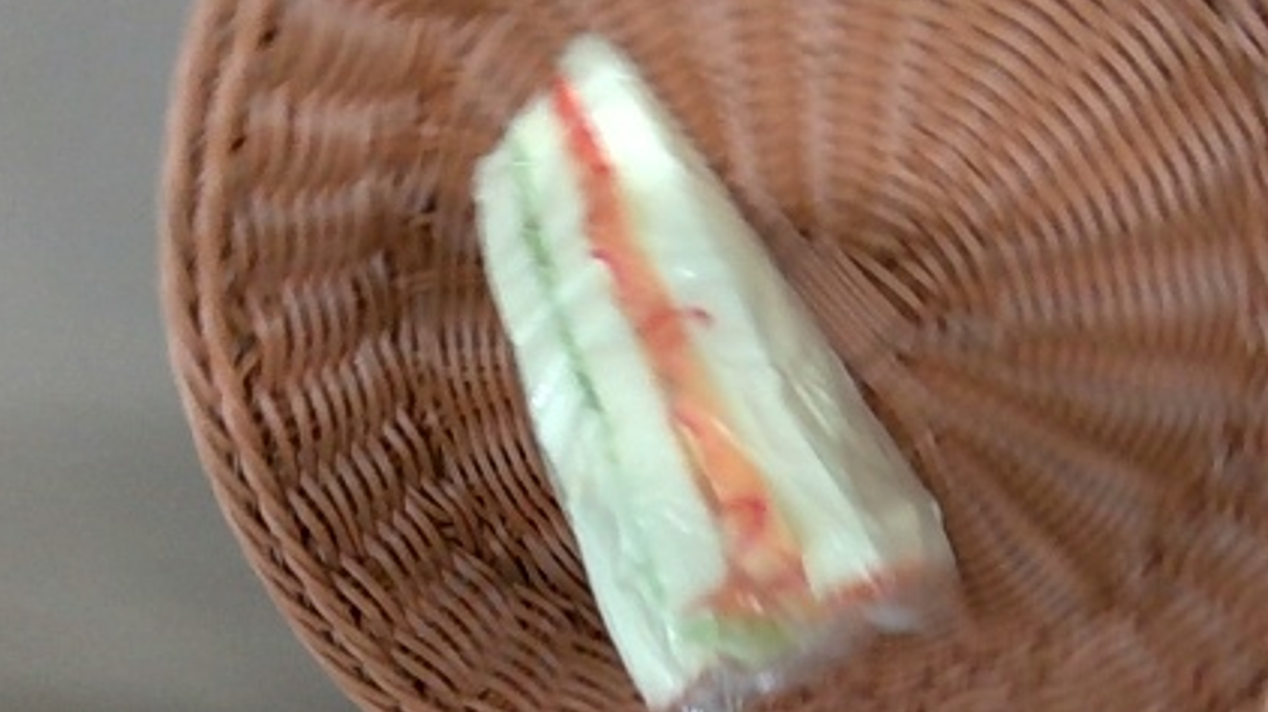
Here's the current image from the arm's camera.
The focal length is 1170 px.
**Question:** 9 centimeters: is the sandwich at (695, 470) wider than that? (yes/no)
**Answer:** no

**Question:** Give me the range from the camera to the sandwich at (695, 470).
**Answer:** 20.5 centimeters from the camera.

